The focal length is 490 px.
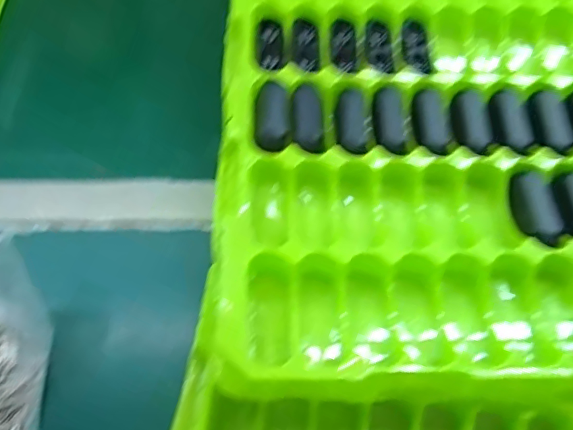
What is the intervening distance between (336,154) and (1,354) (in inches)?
10.26

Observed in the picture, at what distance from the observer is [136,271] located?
0.373m

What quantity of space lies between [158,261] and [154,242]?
15 millimetres

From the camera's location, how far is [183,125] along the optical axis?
0.624m

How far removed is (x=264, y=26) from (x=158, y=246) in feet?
0.675

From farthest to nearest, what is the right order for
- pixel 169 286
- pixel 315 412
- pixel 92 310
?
pixel 169 286 > pixel 92 310 > pixel 315 412

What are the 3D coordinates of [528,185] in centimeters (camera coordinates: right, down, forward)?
(17.0, -2.1, 34.3)

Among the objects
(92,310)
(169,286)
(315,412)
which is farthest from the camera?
(169,286)

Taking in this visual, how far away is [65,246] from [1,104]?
0.203 meters

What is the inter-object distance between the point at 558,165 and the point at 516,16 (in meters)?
0.147

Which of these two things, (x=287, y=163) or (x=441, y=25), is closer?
(x=287, y=163)

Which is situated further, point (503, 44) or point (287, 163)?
point (503, 44)

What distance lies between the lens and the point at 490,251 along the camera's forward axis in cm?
32.3

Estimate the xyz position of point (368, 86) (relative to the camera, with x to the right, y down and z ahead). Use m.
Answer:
(0.064, -0.100, 0.382)

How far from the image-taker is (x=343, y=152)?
14.17 inches

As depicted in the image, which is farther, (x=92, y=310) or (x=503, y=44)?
(x=503, y=44)

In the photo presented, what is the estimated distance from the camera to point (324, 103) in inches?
14.86

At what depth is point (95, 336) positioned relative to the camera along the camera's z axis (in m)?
0.344

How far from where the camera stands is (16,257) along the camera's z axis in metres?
0.307

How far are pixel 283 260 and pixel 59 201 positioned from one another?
223 millimetres

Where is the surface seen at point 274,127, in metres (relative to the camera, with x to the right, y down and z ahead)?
(-0.009, -0.063, 0.354)

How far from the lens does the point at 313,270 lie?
315 millimetres

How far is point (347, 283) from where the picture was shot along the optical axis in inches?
12.43
